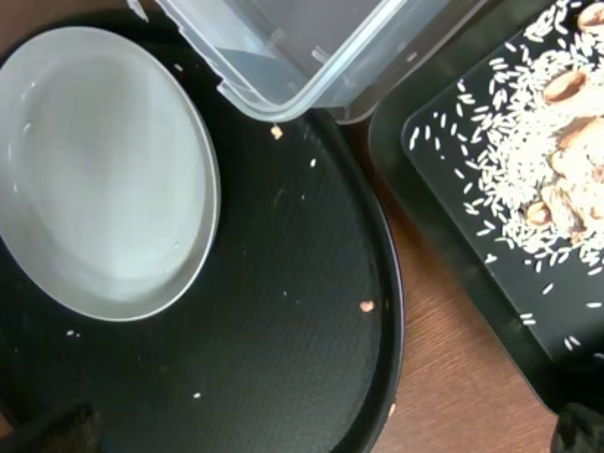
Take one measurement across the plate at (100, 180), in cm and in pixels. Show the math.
Real size ~ 19.0 cm
Edge pixels: (32, 40), (165, 306)
Apparent size = sqrt((165 - 32)**2 + (306 - 40)**2) = 297 px
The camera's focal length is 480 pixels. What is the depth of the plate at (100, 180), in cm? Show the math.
Distance = focal length * real size / apparent size = 480 * 19.0 / 297 = 30.7 cm
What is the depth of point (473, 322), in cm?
27.2
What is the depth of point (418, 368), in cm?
28.9
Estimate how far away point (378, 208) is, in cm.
25.4
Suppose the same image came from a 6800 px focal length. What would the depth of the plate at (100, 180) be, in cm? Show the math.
Distance = focal length * real size / apparent size = 6800 * 19.0 / 297 = 435.0 cm
